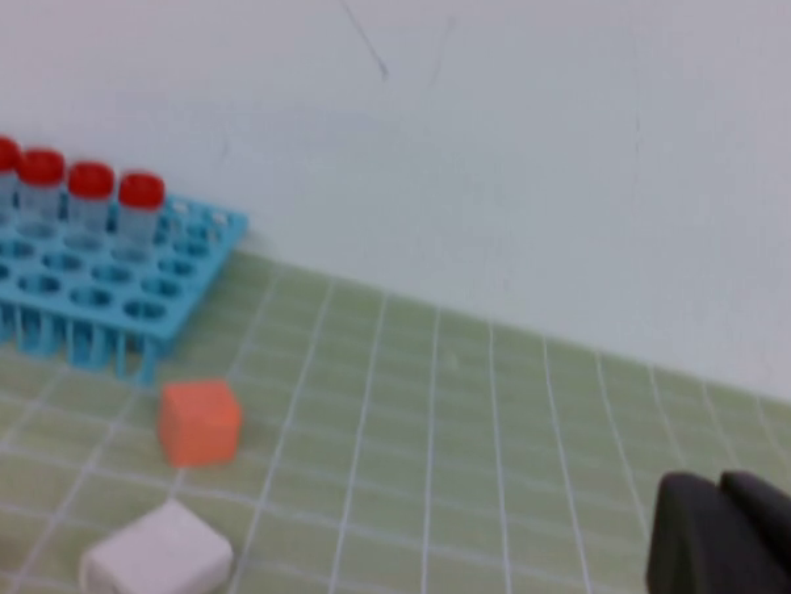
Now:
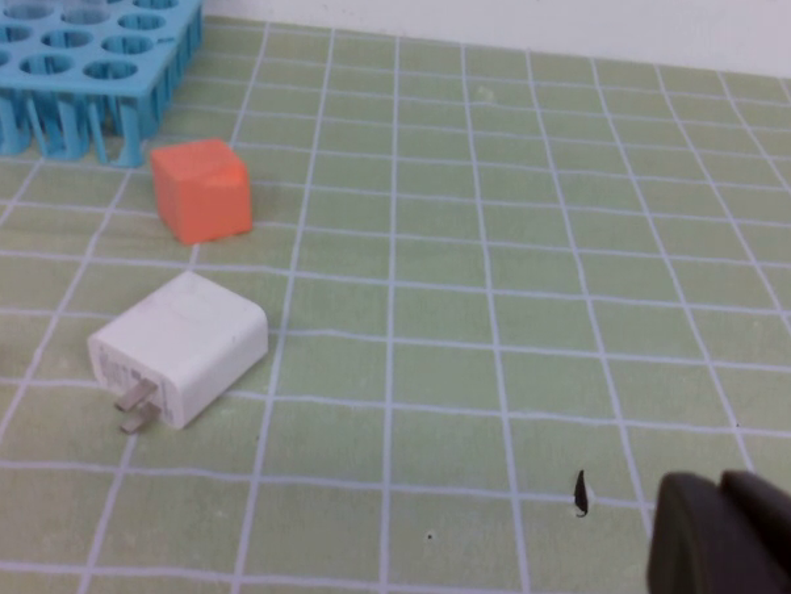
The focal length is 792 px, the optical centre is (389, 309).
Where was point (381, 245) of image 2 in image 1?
[340, 489]
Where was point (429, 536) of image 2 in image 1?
out of view
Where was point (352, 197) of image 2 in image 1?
[323, 439]
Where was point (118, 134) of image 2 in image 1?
[136, 353]
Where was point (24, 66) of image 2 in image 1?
[72, 295]
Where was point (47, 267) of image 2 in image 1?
[55, 471]
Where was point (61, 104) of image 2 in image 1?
[96, 329]
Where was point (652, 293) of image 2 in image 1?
[561, 569]
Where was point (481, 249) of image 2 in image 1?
[424, 504]
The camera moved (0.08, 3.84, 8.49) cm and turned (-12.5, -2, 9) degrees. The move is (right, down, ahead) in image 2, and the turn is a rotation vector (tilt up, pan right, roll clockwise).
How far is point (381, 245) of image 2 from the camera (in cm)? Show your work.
In image 1: (340, 489)
Lens distortion: small
With the camera's turn undone = (340, 489) rotated by (12.5, 2, -9) degrees = (383, 317)
Parallax in y = 317 - 245 = 72 px
Pixels from centre = 317 - 309 = 8 px
Depth = (focal length · move down - pixels from centre · move ahead) / parallax = (792 · 3.84 - 8 · 8.49) / 72 = (3041.28 - 67.92) / 72 = 2973.36 / 72 = 41.3 cm
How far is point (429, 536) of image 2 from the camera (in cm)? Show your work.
In image 1: out of view, so can't triangulate
Depth by eye ≈ 28.6 cm
